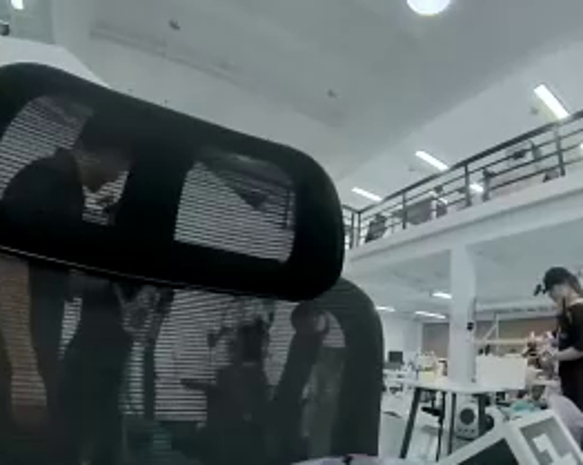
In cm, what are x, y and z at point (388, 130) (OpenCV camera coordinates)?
(188.9, -211.3, 662.1)

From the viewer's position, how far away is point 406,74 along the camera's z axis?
543.1cm

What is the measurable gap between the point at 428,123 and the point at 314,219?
6671 millimetres

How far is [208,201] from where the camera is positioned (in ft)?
0.928

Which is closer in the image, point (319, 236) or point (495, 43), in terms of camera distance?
point (319, 236)

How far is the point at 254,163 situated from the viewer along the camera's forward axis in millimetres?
302

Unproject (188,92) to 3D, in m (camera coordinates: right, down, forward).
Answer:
(-2.132, -2.888, 6.869)

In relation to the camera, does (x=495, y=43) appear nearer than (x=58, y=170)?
No

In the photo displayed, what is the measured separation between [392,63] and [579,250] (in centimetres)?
411.8

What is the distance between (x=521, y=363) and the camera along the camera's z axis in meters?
1.641

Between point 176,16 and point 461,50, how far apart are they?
452.5cm

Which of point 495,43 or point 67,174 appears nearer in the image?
point 67,174

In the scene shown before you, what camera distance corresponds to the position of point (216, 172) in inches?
11.47

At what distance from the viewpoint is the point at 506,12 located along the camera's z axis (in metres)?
3.714

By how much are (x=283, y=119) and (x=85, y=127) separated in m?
7.307

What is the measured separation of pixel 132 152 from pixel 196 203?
6.8 cm

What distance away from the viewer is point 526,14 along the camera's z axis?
356.7 centimetres

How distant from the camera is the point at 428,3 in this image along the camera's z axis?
11.075ft

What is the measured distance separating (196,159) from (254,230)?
0.078 m

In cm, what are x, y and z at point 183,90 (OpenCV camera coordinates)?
(-221.3, -292.2, 682.4)

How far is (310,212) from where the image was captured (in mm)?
307
